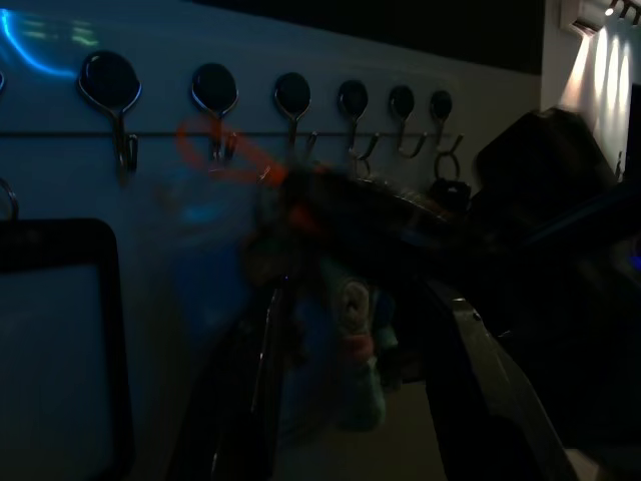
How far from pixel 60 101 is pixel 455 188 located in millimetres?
234

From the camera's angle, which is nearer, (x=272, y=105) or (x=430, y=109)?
(x=272, y=105)

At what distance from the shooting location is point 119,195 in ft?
0.532

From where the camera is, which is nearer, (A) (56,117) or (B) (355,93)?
(A) (56,117)

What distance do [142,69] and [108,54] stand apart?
13mm

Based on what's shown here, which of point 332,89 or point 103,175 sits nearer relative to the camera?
point 103,175

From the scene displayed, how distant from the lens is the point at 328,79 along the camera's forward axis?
226 millimetres

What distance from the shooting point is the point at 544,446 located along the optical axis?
62 millimetres

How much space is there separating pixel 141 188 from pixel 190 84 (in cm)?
5.0

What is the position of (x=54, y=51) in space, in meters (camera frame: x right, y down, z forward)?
(-0.093, -0.065, 0.143)

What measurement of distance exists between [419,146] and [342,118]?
7.3cm

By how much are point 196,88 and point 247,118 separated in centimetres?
2.8

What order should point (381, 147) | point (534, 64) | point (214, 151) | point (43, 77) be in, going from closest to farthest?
point (43, 77)
point (214, 151)
point (381, 147)
point (534, 64)

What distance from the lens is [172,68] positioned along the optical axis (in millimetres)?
170

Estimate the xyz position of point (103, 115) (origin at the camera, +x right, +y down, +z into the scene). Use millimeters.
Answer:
(-82, -46, 154)

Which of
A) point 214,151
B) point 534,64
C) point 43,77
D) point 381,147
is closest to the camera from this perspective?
point 43,77

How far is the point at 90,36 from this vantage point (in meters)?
0.150

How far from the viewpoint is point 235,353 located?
0.256ft

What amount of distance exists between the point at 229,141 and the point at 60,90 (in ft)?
0.225

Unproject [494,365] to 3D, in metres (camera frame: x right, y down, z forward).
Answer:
(0.032, 0.023, 0.073)

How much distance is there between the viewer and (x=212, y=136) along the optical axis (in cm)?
18.4

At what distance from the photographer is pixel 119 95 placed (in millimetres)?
156

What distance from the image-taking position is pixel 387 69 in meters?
0.256
